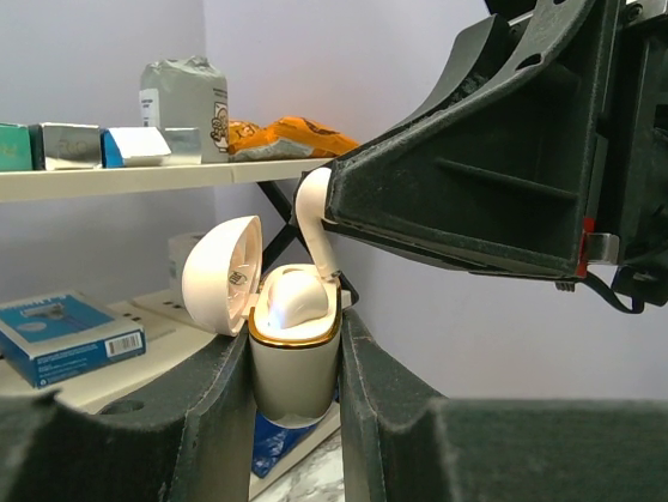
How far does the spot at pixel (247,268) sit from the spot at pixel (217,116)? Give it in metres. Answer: About 0.51 m.
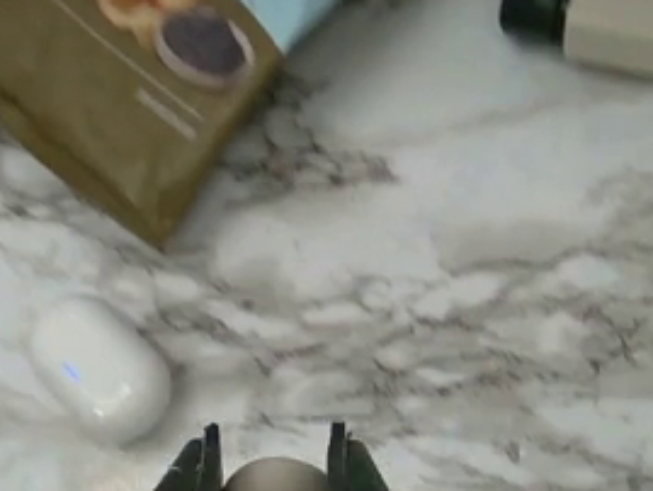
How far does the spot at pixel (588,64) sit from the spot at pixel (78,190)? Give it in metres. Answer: About 0.21 m.
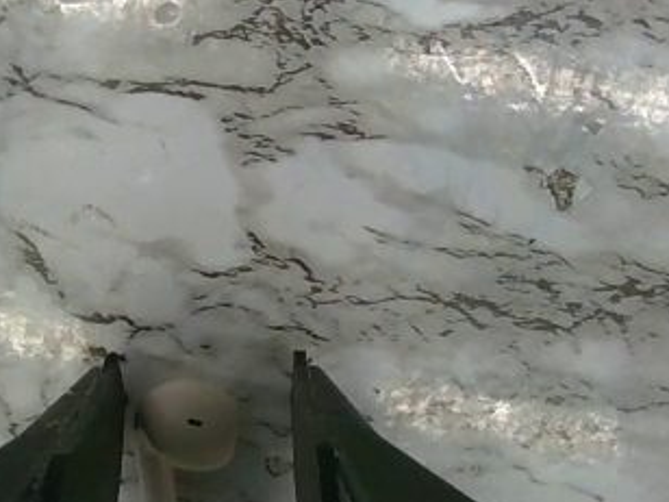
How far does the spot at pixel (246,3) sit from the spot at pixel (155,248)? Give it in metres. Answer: About 0.04 m.
